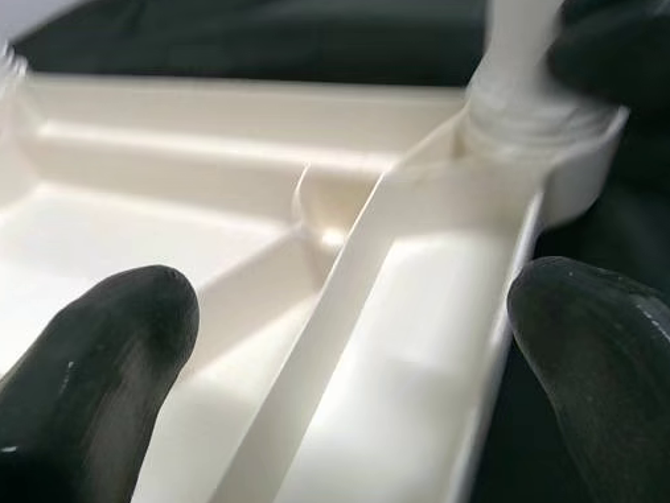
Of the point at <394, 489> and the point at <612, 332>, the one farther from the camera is the point at <394, 489>.
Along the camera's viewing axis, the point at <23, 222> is 28 centimeters out.
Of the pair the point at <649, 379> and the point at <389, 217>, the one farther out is the point at <389, 217>.
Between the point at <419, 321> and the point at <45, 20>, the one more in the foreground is the point at <419, 321>.
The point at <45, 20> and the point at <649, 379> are 52 centimeters apart.
